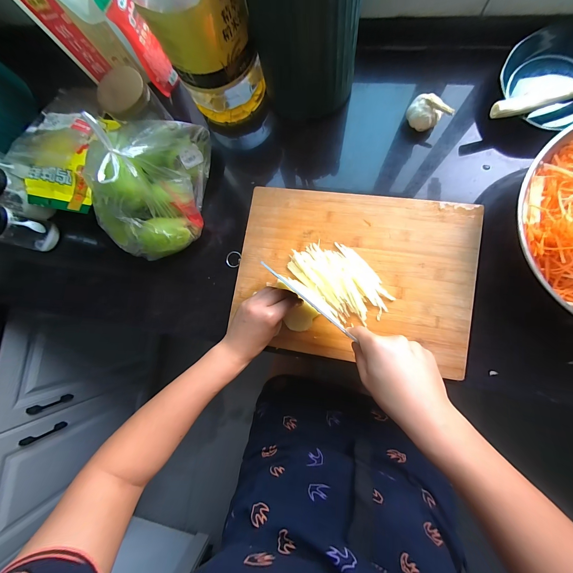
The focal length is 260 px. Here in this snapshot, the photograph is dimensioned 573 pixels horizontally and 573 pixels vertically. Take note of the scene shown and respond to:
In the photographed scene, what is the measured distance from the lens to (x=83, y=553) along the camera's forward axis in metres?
0.210

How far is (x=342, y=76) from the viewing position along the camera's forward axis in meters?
0.410

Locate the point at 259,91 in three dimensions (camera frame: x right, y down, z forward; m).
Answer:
(-0.050, -0.366, 0.483)

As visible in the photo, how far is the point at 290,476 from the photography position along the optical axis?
402 mm

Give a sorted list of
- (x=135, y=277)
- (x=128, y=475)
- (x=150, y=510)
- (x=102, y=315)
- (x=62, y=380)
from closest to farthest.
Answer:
(x=128, y=475) → (x=62, y=380) → (x=102, y=315) → (x=135, y=277) → (x=150, y=510)

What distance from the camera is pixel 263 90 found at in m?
0.485

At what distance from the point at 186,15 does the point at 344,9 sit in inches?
7.87

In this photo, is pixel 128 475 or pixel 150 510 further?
pixel 150 510

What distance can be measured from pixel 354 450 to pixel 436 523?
148 mm

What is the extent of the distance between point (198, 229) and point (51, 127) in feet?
1.179

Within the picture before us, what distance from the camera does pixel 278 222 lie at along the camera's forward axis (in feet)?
1.464

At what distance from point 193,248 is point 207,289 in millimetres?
204

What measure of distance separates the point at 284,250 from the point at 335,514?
14.82 inches

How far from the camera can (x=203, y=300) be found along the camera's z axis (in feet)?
3.935

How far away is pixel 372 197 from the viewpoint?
0.432 meters

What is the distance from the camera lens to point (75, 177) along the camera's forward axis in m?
0.469

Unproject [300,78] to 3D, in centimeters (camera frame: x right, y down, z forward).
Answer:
(2.2, -32.0, 39.7)

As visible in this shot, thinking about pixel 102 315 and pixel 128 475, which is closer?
pixel 128 475

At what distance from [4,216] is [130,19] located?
39.1 cm

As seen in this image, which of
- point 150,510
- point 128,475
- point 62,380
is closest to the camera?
point 128,475

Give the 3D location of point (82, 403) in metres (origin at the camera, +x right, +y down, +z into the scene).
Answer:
(-0.601, 0.345, 0.760)

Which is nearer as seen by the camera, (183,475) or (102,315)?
(102,315)

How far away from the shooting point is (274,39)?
353 mm
